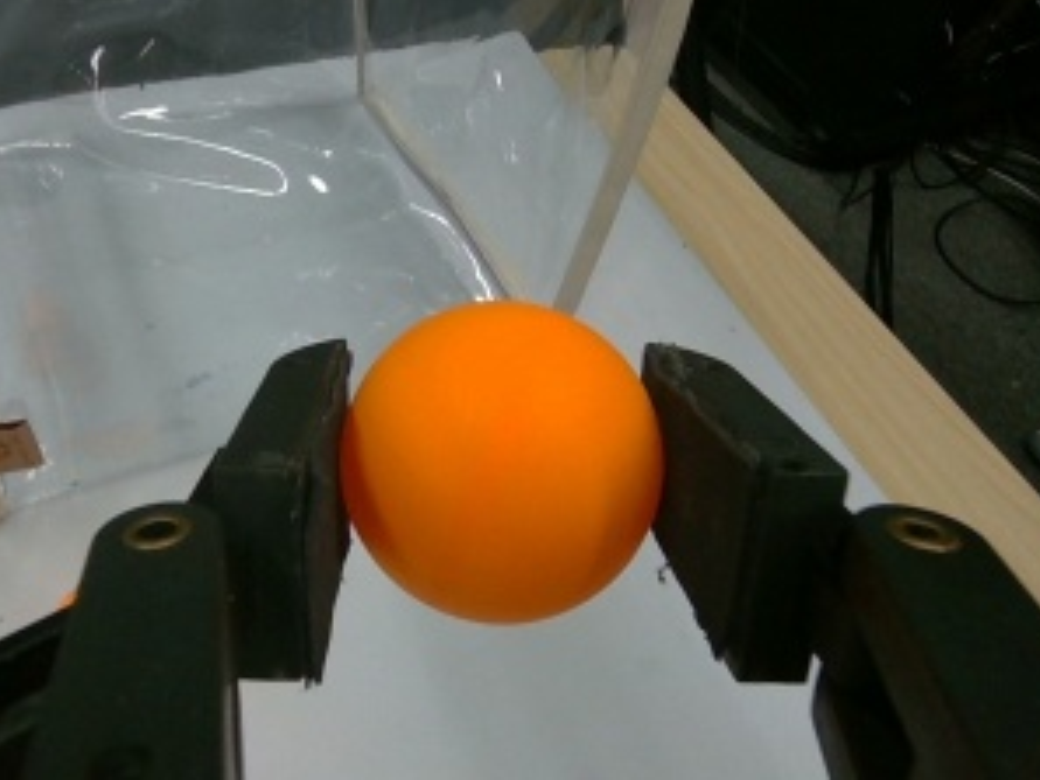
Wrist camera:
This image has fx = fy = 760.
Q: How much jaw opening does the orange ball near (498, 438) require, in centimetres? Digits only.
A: 3.9
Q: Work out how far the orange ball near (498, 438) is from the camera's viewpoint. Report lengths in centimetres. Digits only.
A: 8.5
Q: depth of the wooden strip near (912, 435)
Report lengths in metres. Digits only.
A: 0.379
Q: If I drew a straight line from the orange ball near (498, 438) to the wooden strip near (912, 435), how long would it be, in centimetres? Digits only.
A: 37.6
